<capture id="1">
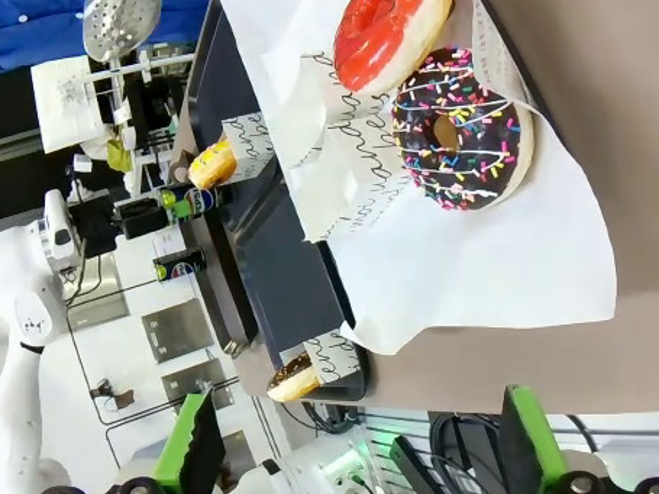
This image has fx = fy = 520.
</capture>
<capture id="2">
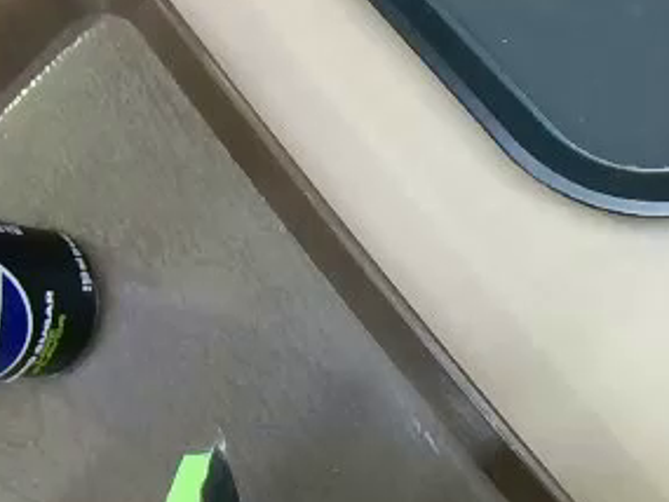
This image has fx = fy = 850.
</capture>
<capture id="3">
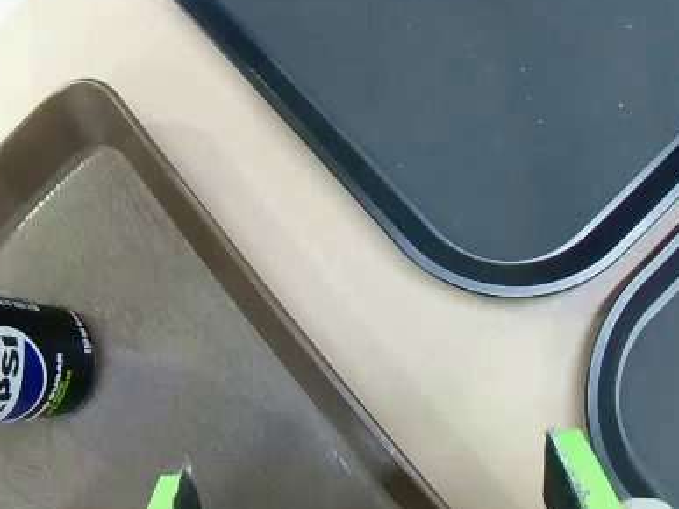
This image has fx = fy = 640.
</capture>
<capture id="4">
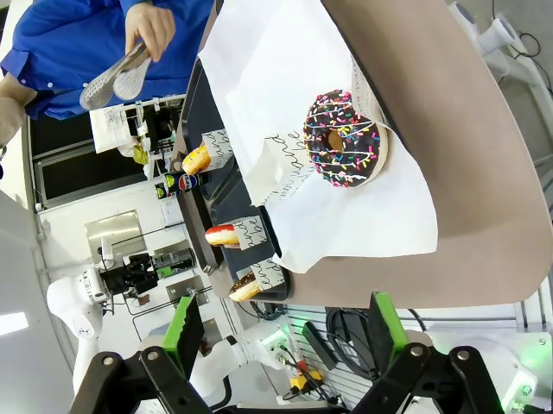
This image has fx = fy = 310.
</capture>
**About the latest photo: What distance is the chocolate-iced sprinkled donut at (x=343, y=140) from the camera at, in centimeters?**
Around 27.4 centimeters.

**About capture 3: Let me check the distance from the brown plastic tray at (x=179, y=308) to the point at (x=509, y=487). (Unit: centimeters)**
15.0 centimeters or so.

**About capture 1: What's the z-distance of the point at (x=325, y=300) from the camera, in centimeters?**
The camera is 61.7 centimeters from the point at (x=325, y=300).

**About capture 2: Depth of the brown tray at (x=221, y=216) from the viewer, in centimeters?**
26.2 centimeters from the camera.

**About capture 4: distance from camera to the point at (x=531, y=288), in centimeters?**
It's 18.3 centimeters away.

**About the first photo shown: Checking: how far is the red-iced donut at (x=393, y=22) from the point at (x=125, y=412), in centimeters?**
Straight line: 342.6 centimeters.

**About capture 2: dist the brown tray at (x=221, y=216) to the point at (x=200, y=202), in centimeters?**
Somewhere around 0.9 centimeters.

